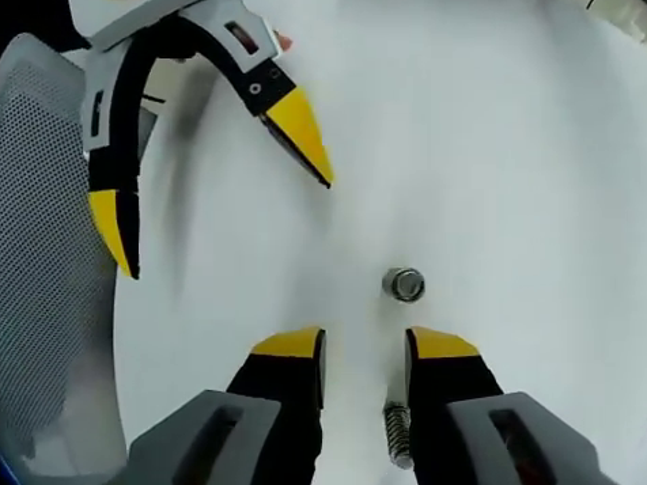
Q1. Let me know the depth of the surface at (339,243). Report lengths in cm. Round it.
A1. Approximately 18 cm

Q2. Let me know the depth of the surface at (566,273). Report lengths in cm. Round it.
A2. Approximately 15 cm

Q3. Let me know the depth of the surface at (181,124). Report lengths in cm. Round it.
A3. Approximately 21 cm

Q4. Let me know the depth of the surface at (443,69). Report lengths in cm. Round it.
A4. Approximately 18 cm

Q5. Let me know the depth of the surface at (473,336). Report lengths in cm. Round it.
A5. Approximately 16 cm

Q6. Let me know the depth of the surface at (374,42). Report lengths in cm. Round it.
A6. Approximately 19 cm

